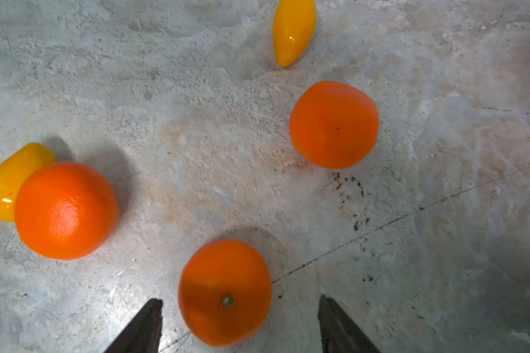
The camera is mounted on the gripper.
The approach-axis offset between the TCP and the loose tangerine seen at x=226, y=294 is 9 mm.
